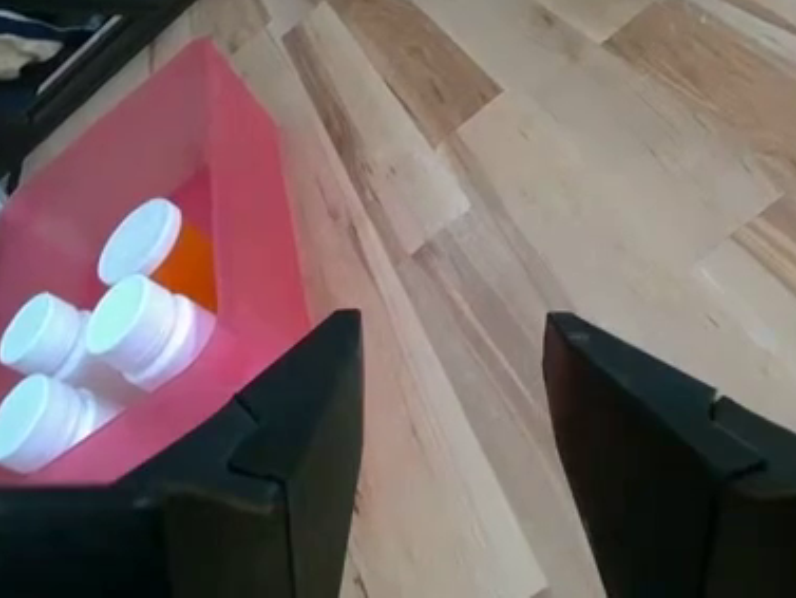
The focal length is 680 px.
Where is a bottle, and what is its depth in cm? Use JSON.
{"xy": [148, 330], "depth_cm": 26.7}
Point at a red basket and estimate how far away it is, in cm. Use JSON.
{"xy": [182, 144], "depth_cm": 45.2}
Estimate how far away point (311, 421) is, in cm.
7.0
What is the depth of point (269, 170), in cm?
38.3
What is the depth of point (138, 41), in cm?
72.3
